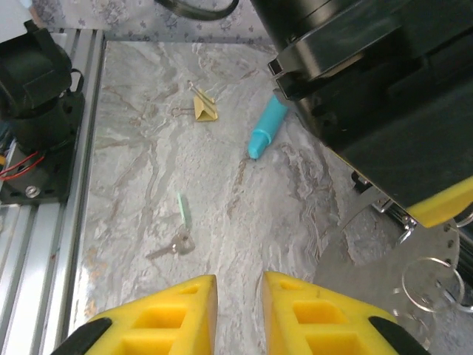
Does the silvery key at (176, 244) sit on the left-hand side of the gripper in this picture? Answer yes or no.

yes

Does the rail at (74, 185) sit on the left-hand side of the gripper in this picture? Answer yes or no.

yes

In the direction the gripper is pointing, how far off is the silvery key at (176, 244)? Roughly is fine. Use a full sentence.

The gripper's remaining advance to be level with the silvery key at (176, 244) is 19 cm.

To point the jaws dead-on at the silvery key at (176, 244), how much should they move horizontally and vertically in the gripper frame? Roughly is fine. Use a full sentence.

The alignment correction needed for the silvery key at (176, 244) in the gripper's frame is 7 cm to the left and 13 cm down.

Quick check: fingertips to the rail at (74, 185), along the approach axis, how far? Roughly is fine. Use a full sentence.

Counting only the direction the gripper points, the rail at (74, 185) is ahead of the jaw tips by 25 cm.

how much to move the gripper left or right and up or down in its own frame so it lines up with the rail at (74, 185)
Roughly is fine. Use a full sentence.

The alignment correction needed for the rail at (74, 185) in the gripper's frame is 20 cm to the left and 9 cm down.

